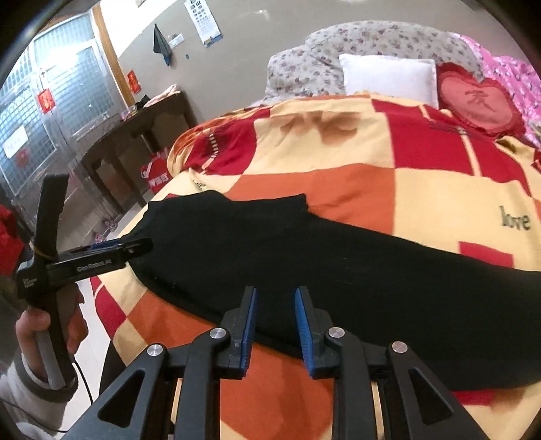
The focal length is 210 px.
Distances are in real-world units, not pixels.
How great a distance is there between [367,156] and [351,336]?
0.262 metres

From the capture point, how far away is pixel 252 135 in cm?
38.6

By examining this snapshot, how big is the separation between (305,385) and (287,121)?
1.271 ft

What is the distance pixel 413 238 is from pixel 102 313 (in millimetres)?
426

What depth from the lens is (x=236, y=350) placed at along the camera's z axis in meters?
0.072

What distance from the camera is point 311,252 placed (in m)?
0.180

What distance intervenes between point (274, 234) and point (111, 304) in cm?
26.9

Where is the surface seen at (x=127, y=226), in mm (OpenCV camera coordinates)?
(-320, -31, 383)

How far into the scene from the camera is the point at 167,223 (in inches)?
10.91

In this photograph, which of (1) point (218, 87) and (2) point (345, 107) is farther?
(1) point (218, 87)

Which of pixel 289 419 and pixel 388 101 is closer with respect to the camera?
pixel 289 419

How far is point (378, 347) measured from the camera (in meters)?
0.065

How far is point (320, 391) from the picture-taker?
0.118m

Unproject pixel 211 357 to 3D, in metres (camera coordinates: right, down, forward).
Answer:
(-0.022, 0.042, 0.065)

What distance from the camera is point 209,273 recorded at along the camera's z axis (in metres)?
0.200

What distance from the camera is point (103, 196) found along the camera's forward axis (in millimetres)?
1713

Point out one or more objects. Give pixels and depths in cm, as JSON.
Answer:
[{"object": "pants", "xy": [338, 271], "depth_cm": 16.2}]

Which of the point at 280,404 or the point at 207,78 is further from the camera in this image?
the point at 207,78
